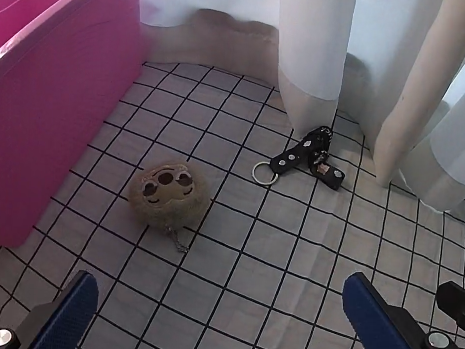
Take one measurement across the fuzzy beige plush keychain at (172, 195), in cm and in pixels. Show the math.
True size ~ 6.6 cm
Endpoints: (149, 226), (192, 170)
Size in the image = sqrt((192 - 149)**2 + (226 - 170)**2) = 71 px
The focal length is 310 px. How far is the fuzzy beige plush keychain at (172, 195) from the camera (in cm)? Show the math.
Depth = focal length * true size / size in the image = 310 * 6.6 / 71 = 28.8 cm
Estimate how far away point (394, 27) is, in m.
0.259
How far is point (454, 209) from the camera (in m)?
0.332
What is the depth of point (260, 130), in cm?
36.7
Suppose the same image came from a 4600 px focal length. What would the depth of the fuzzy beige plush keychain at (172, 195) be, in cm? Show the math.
Depth = focal length * true size / size in the image = 4600 * 6.6 / 71 = 427.6 cm
